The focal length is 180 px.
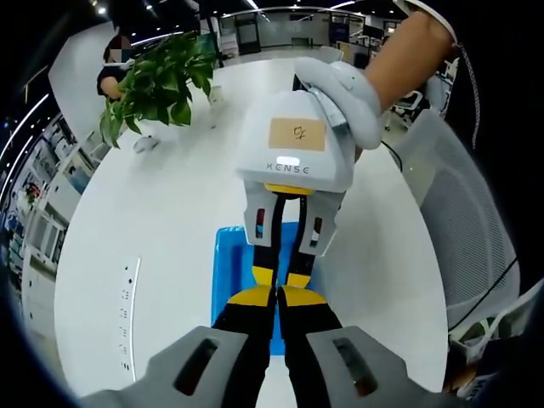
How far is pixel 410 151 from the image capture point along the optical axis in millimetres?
332

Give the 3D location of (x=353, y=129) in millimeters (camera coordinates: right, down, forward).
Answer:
(40, -39, 80)

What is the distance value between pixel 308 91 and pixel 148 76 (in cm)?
47.2

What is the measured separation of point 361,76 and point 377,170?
0.33 metres

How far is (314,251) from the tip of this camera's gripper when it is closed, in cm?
5.1

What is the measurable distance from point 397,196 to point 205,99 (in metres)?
0.86

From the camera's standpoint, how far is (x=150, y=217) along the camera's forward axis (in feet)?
1.10

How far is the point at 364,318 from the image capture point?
0.20 m

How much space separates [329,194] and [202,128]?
20.88 inches

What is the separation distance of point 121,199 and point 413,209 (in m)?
0.73

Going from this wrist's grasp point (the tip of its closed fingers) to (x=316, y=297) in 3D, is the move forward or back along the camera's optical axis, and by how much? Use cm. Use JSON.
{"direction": "back", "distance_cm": 2.7}

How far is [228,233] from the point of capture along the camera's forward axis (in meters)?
0.25

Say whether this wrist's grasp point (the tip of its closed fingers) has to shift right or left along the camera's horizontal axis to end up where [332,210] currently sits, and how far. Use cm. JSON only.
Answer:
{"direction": "right", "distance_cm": 4.3}

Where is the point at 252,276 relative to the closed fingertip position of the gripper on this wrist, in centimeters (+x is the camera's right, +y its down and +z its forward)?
(-3.8, 4.8, 13.4)

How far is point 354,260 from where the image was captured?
249 millimetres

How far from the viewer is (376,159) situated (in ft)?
1.20

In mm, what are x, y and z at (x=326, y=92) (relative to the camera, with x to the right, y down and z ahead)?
(26, -58, 77)

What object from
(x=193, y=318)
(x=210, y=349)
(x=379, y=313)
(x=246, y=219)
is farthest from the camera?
(x=193, y=318)

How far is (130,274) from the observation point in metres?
0.26

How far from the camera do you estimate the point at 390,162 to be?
35.8 centimetres

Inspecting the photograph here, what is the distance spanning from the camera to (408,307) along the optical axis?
0.617ft

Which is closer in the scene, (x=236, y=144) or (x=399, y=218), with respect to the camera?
(x=399, y=218)

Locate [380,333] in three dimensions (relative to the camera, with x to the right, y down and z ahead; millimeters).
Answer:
(151, 186, 177)

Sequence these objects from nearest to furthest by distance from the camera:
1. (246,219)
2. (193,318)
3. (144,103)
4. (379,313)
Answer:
(246,219) < (379,313) < (193,318) < (144,103)

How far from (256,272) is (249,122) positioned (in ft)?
0.44

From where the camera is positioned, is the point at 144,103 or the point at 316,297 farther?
the point at 144,103

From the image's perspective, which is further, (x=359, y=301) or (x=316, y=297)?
(x=359, y=301)
